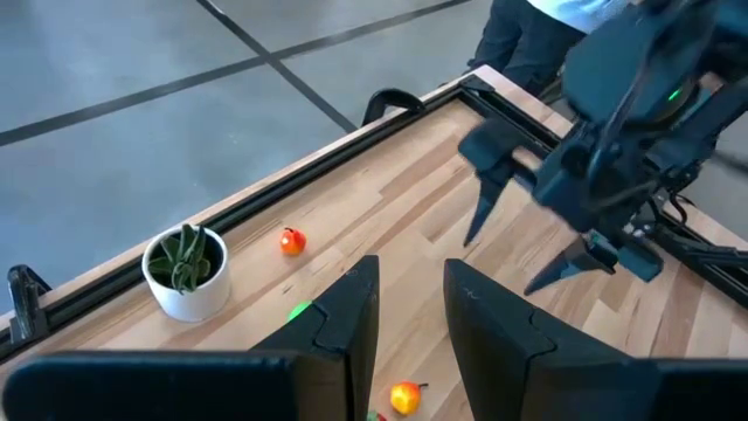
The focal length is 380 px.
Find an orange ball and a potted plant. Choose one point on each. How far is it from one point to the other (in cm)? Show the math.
Orange ball: at (406, 391), depth ≈ 38.5 cm
Potted plant: at (185, 256), depth ≈ 35.5 cm
Gap across the image ≈ 25.3 cm
Depth gap = 38.5 − 35.5 = 3.0 cm
Total distance = √(gap across the image² + depth gap²) = √(25.3² + 3.0²) = 25.5 cm
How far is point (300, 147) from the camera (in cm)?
179.5
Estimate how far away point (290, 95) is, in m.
2.00
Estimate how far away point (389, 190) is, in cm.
58.0
